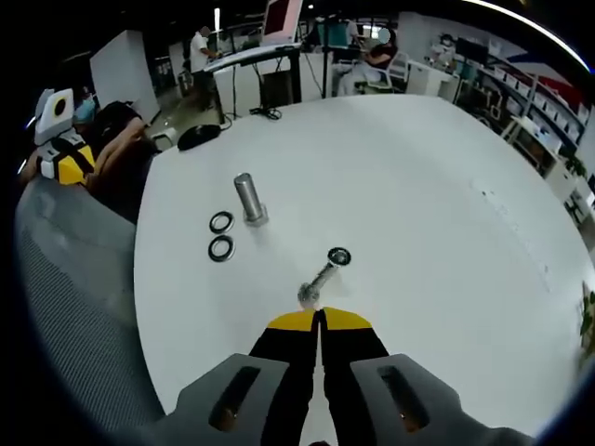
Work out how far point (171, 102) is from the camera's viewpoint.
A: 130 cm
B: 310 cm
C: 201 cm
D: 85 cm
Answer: B
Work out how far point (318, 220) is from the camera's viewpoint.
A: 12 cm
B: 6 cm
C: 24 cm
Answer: C
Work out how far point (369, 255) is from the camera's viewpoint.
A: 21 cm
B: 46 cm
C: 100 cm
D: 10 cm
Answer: A
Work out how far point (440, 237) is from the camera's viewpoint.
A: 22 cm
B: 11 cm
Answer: A
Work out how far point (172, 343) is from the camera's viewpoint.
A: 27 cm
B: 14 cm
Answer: B
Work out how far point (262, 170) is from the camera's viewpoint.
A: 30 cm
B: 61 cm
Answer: A
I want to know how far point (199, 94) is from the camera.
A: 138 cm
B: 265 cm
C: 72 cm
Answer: B
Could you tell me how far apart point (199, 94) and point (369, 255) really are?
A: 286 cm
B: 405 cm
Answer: B
